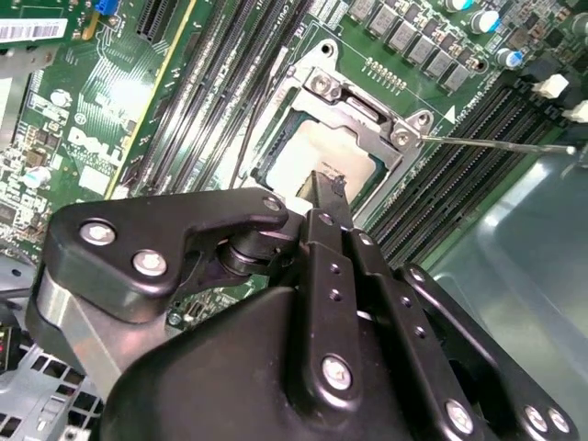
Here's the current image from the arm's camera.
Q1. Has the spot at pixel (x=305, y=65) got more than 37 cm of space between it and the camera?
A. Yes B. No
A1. B

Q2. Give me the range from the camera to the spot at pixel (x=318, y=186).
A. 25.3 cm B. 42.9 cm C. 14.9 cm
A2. C

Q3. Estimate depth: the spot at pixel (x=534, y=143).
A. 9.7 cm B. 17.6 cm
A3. B

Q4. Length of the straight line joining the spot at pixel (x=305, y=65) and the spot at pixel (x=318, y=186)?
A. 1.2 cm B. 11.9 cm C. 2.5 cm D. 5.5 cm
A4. D

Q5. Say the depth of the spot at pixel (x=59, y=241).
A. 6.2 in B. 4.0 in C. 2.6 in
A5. C

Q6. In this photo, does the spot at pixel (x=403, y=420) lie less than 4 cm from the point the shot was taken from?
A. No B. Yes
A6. A

